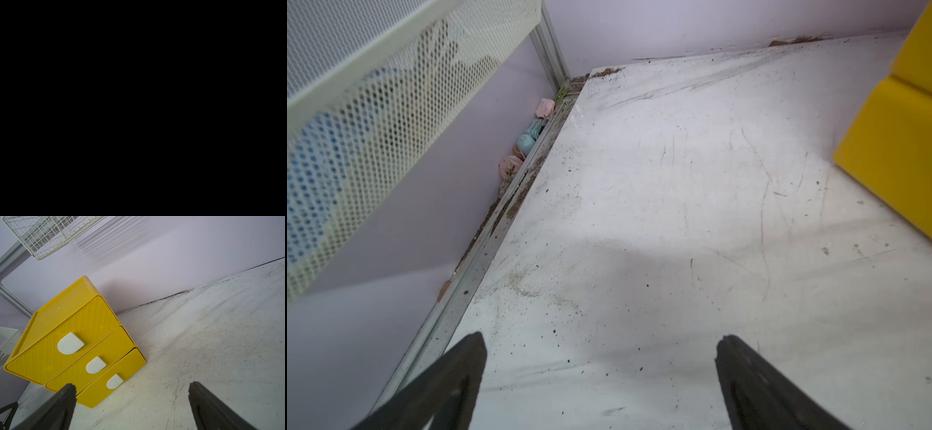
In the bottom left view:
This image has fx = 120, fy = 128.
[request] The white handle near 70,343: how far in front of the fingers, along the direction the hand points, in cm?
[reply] 10.2
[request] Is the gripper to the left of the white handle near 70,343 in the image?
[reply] No.
